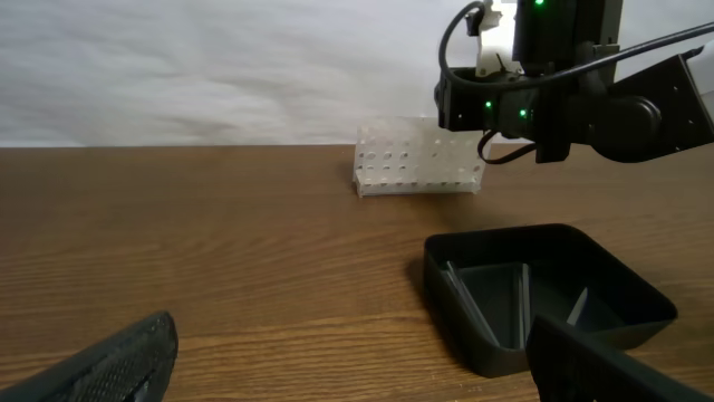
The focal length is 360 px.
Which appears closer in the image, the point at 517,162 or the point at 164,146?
the point at 164,146

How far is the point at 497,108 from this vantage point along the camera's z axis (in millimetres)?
347

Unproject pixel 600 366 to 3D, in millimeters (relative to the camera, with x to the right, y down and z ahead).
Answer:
(48, 31, 68)

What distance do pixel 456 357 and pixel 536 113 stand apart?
8.34 inches

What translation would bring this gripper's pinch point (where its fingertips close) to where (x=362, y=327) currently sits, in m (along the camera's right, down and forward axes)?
(0.011, 0.072, 0.214)

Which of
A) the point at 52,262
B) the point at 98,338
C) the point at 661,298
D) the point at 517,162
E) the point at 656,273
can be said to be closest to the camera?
the point at 98,338

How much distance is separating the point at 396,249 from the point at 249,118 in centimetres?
34.5

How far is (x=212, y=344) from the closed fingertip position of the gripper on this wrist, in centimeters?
23.0

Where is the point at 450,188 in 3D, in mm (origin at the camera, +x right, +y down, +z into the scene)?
(143, -20, 512)

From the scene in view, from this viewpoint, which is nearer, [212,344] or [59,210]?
[212,344]

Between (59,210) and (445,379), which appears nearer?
(445,379)

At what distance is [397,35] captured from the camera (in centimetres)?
57.1

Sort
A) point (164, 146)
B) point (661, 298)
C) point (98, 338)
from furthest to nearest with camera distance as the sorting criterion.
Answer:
point (164, 146), point (661, 298), point (98, 338)

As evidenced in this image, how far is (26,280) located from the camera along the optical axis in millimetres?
325

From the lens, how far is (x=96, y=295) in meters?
0.317

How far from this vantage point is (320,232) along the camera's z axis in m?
0.422

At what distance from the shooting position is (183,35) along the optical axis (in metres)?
0.508

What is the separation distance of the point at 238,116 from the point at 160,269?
1.029ft

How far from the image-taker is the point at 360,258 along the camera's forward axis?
38.9 centimetres

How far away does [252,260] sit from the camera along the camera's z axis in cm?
37.2

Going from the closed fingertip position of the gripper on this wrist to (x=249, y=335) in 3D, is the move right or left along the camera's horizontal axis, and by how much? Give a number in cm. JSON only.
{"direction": "left", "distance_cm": 8.2}

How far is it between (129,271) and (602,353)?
14.94 inches

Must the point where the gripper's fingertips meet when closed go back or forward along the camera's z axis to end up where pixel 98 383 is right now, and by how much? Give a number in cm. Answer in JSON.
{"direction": "back", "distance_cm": 2.5}

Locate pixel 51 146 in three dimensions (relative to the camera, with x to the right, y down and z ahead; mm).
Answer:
(-459, -85, 553)

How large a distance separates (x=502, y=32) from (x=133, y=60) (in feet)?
1.599

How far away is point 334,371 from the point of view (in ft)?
0.897

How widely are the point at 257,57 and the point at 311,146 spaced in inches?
6.54
